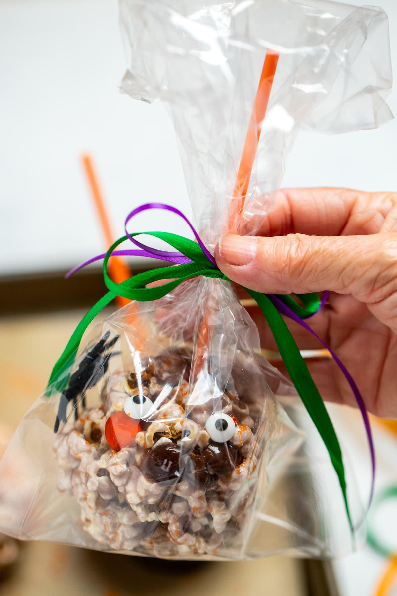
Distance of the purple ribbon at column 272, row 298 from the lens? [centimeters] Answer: roughly 26.3 cm
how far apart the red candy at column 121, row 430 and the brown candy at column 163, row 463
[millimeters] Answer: roughly 18 mm
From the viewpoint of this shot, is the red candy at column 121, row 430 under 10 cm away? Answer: no
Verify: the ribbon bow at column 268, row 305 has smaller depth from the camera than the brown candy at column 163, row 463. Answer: no
